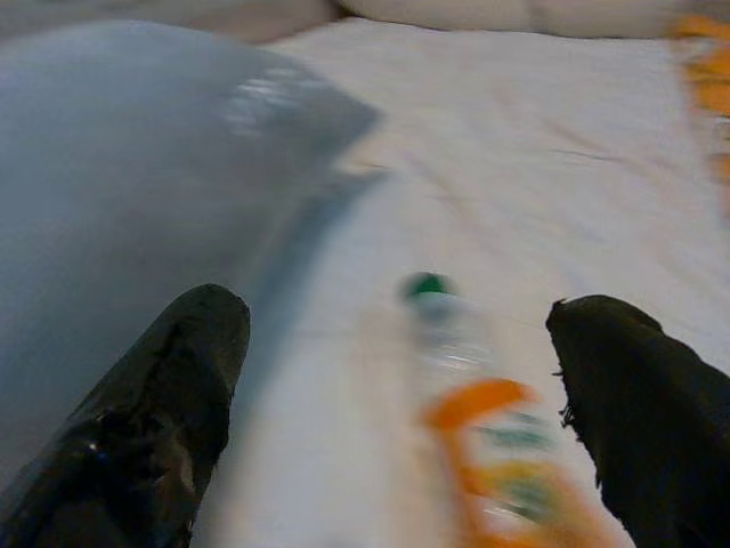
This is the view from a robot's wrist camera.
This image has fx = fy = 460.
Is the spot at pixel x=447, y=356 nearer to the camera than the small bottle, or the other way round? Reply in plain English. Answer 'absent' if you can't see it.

Of the small bottle and the spot at pixel x=447, y=356, the camera is closer to the small bottle.

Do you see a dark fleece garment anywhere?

No.

